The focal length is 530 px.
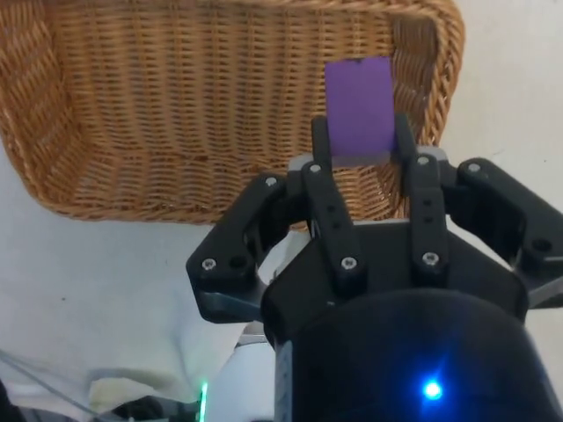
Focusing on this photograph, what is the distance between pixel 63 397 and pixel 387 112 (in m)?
0.648

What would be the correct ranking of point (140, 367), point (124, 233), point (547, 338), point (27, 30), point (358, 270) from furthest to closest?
point (140, 367), point (547, 338), point (124, 233), point (27, 30), point (358, 270)

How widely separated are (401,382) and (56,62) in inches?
14.21

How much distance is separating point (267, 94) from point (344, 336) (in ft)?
1.016

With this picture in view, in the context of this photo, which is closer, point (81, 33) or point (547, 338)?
point (81, 33)

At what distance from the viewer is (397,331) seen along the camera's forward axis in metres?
0.109

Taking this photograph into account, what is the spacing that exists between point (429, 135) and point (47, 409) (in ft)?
2.059

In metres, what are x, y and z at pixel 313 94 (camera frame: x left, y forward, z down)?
(-0.023, 0.398, -0.094)

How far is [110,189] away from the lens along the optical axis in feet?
1.393

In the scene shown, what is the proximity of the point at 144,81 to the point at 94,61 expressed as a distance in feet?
0.118

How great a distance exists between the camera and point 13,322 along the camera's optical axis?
602 mm

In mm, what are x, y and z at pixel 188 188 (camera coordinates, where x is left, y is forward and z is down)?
(75, 425, -25)

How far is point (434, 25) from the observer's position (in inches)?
12.39

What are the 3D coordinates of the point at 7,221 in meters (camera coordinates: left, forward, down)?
(0.256, 0.502, 0.001)

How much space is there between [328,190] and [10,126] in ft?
0.923

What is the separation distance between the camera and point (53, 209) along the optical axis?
0.412 metres

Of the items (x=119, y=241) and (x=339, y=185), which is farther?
(x=119, y=241)

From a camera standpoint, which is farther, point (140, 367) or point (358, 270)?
point (140, 367)

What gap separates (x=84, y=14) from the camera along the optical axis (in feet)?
1.180

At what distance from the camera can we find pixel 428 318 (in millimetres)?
110

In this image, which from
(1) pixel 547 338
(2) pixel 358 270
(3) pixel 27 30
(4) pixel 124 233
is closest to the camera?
(2) pixel 358 270

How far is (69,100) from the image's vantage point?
40.2cm

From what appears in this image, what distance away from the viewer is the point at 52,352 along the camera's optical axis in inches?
24.99
